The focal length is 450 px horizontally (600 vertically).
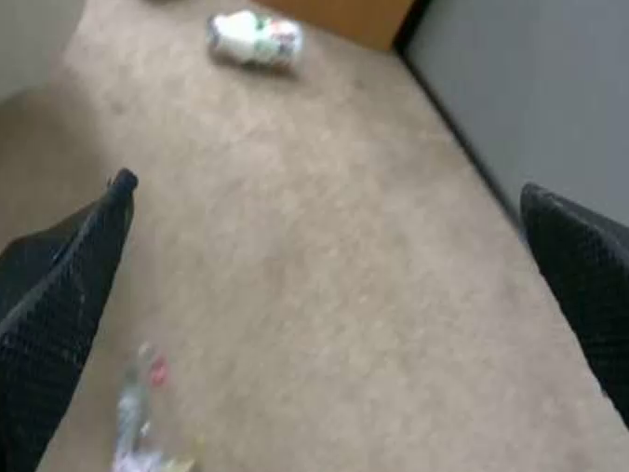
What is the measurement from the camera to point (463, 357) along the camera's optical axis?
486 millimetres

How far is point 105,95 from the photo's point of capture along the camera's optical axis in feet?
1.358

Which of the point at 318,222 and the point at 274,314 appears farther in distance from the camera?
the point at 318,222

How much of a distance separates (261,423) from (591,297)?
26.1 cm

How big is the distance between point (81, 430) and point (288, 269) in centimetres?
20.3

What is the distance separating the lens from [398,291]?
1.600 feet

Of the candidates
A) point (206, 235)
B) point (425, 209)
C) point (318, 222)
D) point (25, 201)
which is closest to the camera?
point (25, 201)

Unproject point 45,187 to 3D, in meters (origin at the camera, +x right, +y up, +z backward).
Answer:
(-0.204, 0.027, -0.333)

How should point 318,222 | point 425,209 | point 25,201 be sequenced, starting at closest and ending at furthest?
point 25,201
point 318,222
point 425,209

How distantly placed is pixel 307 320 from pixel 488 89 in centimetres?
55.3

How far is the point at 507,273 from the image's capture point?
63.8cm

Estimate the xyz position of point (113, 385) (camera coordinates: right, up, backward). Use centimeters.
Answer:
(-12.7, -7.1, -28.4)

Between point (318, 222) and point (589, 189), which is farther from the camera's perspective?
point (589, 189)

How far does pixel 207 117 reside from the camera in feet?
1.553

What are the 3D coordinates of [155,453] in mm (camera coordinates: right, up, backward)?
(-96, -99, -275)

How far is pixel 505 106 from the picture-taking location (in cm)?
76.3

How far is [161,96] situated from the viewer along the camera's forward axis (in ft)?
1.489

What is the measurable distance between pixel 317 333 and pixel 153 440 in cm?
15.8

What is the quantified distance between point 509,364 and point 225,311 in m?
0.338

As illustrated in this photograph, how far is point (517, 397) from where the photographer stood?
19.59 inches

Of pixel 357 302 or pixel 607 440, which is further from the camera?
pixel 607 440

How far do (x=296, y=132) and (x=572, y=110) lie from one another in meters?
0.431

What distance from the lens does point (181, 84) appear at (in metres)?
0.484
